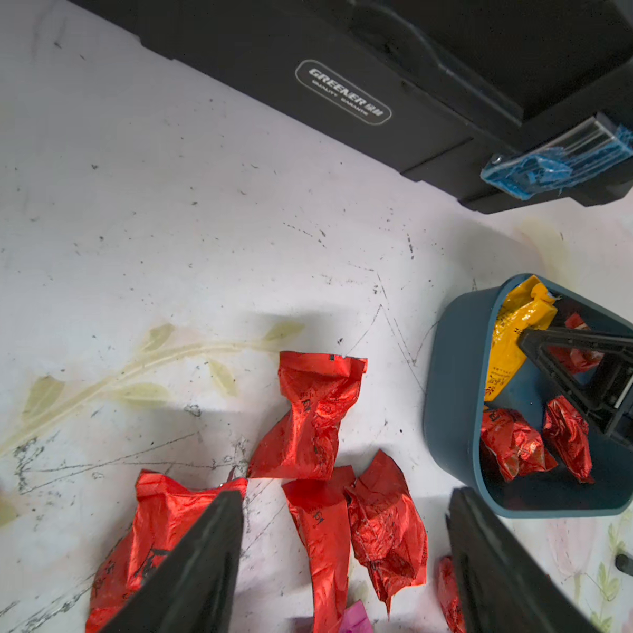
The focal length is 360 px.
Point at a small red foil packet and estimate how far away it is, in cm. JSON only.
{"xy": [512, 440], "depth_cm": 29.2}
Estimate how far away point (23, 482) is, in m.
0.172
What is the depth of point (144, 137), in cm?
20.1
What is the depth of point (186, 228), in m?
0.211
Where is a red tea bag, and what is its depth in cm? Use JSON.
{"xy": [319, 379], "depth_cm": 20.8}
